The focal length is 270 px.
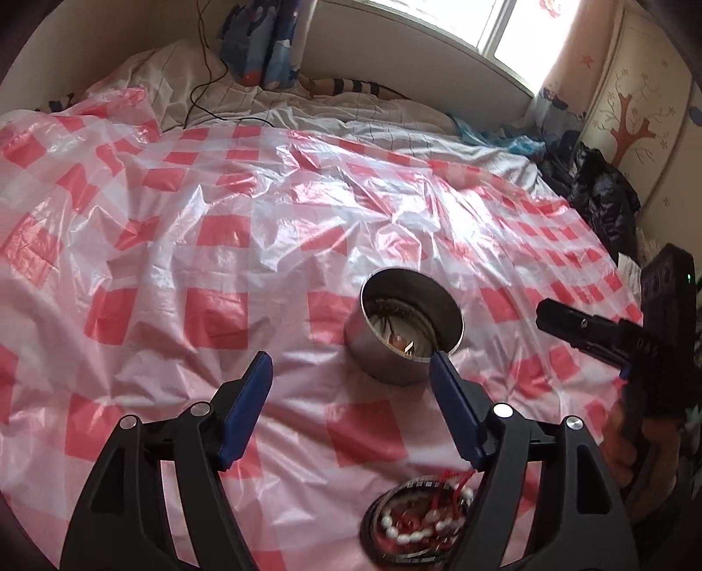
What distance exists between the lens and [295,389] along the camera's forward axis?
0.639 feet

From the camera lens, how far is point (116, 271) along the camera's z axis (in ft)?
0.633

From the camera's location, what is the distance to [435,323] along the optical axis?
0.845ft

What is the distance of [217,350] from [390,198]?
0.360m

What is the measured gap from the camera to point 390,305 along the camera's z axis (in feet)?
0.872

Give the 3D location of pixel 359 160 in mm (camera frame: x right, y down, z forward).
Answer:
(21, -254, 509)

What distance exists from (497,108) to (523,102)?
18.8 cm

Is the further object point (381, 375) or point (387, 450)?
point (381, 375)

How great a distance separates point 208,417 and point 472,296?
310 millimetres

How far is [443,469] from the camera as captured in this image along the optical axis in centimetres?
17.2

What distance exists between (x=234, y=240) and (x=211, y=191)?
0.097m

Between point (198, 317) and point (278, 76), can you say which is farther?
point (278, 76)

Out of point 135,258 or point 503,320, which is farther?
point 503,320

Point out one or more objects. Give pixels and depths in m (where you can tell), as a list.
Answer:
- black cable [205,66]
- wardrobe [649,110]
- blue curtain [263,39]
- red-and-white checked plastic sheet [210,245]: 0.247 m
- round metal tin [405,336]: 0.256 m

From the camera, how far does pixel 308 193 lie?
38.2cm

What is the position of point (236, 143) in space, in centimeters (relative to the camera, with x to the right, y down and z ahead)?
(-21.2, -26.9, 42.8)

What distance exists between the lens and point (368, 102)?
741 mm

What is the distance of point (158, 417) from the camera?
0.143 m
